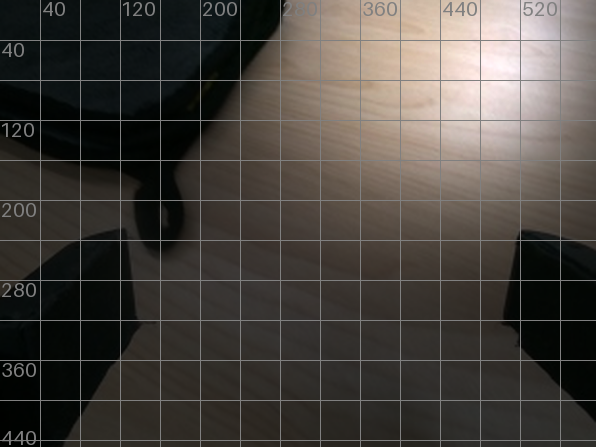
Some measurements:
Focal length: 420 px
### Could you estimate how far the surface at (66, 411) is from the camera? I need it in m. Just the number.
0.066

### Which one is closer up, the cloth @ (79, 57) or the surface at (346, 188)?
surface at (346, 188)

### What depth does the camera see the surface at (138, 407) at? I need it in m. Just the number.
0.142

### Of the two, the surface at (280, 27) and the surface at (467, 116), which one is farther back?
surface at (280, 27)

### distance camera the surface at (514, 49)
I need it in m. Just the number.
0.242

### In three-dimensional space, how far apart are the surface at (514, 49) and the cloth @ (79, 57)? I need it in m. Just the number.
0.248

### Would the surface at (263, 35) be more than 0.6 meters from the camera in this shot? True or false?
false

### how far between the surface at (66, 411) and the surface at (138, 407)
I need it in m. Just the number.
0.085

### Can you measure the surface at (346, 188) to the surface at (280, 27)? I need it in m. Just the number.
0.129

